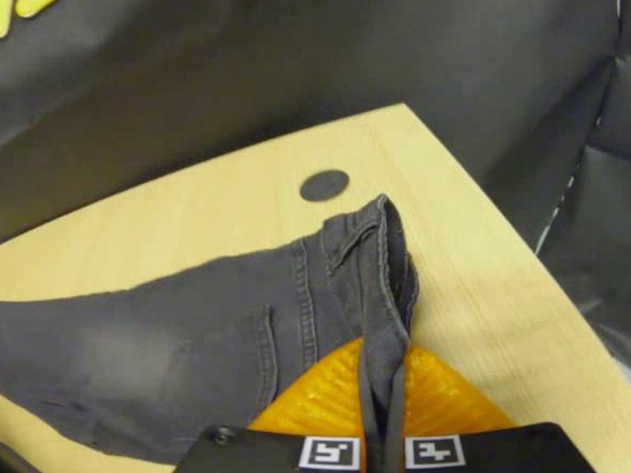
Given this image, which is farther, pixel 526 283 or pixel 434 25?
pixel 434 25

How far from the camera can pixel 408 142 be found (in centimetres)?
36.8

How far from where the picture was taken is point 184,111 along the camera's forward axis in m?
0.414

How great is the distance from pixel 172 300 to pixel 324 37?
368 mm

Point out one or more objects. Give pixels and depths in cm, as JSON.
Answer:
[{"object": "wooden table", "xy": [485, 289], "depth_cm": 21.6}]

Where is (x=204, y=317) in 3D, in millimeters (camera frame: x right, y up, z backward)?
(-91, -75, -265)

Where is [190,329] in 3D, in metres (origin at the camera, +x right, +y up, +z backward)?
(-0.103, -0.086, -0.260)

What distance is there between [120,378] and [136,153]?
0.353 m

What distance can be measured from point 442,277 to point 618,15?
0.543 metres

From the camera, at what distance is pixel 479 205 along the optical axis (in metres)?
0.273

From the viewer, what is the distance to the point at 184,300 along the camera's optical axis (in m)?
0.285

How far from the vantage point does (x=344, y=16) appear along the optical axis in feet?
1.100

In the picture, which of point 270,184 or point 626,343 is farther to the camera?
point 626,343

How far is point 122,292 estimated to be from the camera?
31.6cm

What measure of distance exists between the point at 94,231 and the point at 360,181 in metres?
0.390

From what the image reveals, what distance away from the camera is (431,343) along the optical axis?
203 millimetres

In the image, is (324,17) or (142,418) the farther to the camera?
(324,17)

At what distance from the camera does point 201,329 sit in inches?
10.13
